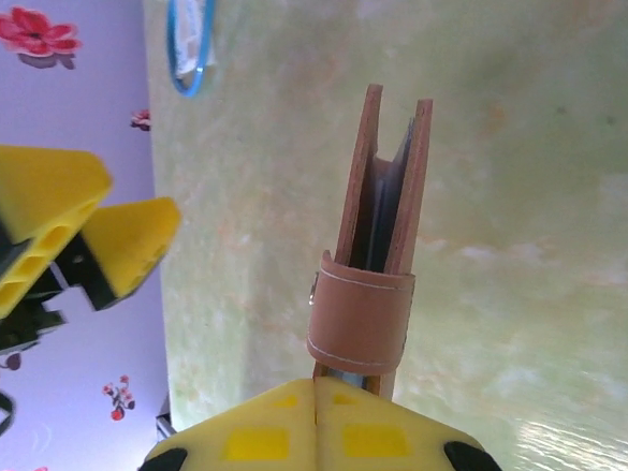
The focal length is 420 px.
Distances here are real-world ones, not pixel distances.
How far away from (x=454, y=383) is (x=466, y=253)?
0.062 meters

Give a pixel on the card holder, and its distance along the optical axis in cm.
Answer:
[388,180], 10.2 cm

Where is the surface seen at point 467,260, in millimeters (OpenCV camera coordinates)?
(69, 11, 188)

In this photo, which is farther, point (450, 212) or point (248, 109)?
point (248, 109)

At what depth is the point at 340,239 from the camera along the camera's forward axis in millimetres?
95

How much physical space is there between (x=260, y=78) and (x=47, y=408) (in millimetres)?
580

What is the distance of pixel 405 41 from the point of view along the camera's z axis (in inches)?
8.28

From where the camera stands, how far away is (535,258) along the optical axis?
0.163 m

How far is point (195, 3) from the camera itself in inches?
15.85

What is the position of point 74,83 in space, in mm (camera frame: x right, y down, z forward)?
(-375, -238, 641)

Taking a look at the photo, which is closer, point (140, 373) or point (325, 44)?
point (325, 44)

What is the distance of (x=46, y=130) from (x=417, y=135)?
0.690 metres

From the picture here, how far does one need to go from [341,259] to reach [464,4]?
151 millimetres

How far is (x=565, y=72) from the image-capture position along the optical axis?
0.494 feet

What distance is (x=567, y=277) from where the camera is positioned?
0.154 metres

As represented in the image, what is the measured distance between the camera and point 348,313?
8.6 cm

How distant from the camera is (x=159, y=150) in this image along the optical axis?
59.0 cm

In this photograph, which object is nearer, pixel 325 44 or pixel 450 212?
pixel 450 212
